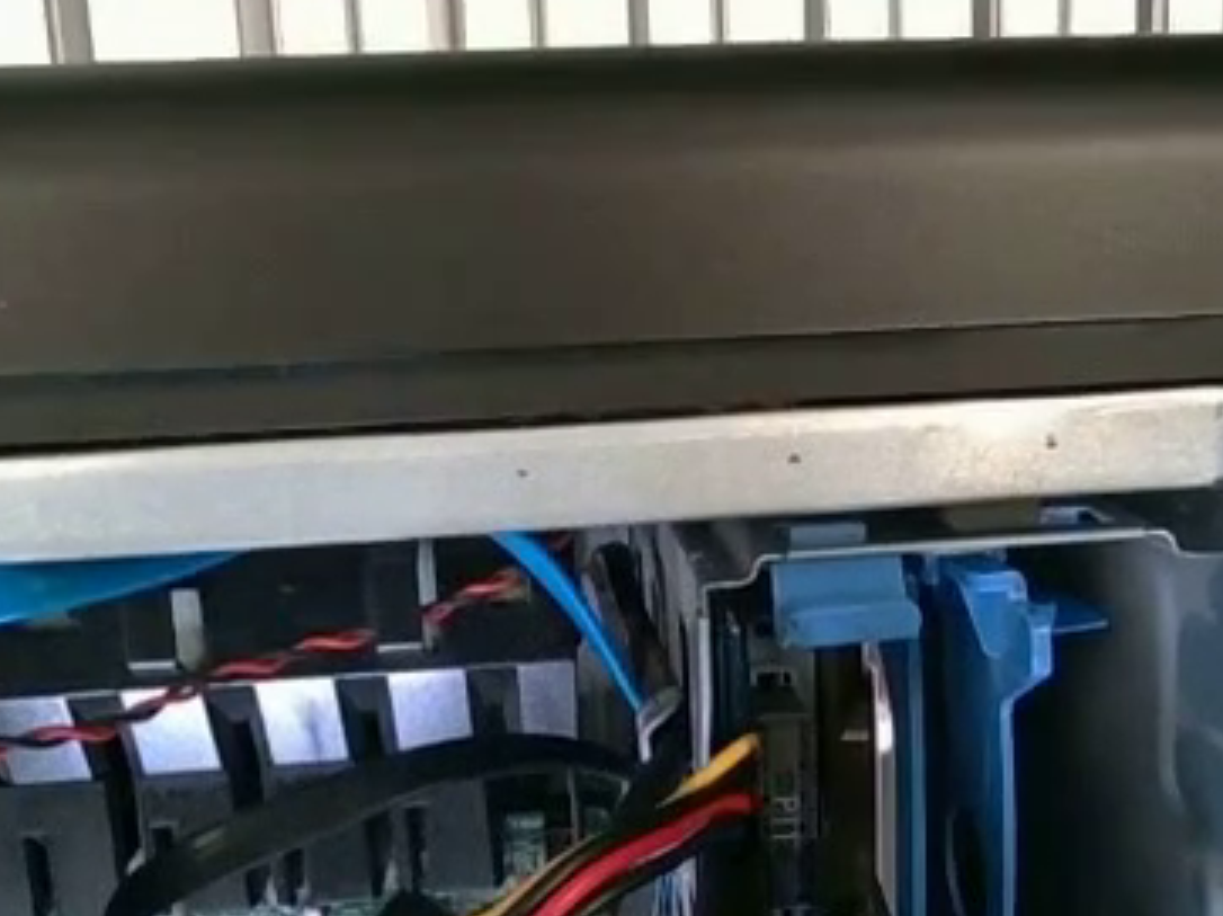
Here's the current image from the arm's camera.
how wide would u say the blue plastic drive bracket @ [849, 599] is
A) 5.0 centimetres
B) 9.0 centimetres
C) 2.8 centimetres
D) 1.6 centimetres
D

